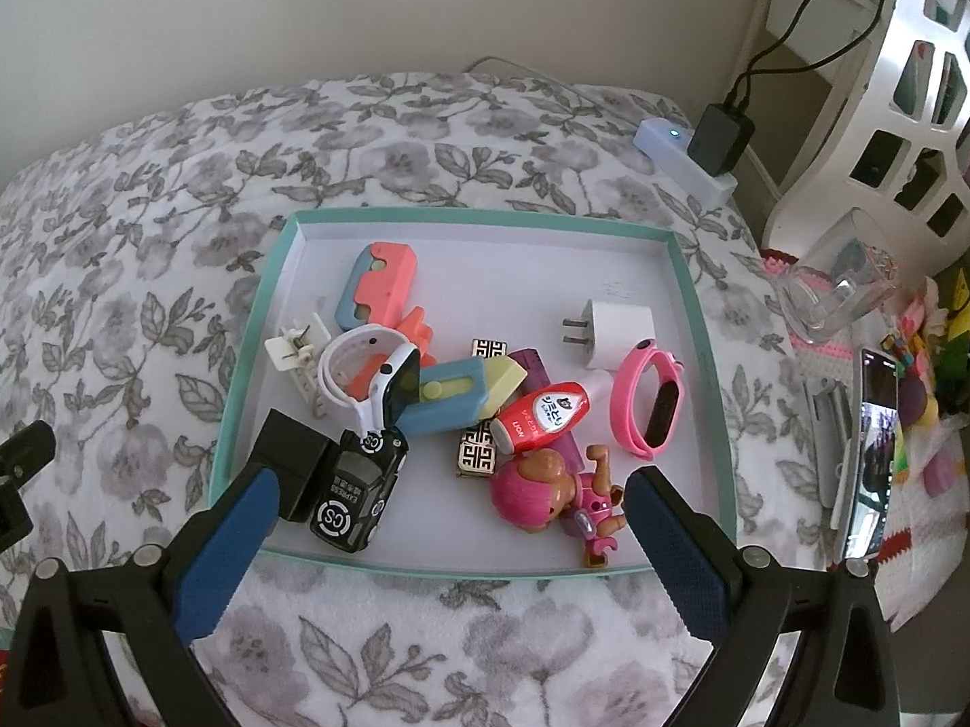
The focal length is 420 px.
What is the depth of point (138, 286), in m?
0.301
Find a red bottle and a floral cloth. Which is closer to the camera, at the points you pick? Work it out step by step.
Red bottle: at (548, 413), depth ≈ 21.0 cm
Floral cloth: at (95, 303), depth ≈ 29.5 cm
Depths: 21.0 < 29.5
Closer: red bottle
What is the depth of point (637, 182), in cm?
35.2
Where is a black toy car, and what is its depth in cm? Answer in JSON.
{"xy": [366, 465], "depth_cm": 19.6}
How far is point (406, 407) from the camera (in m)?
0.217
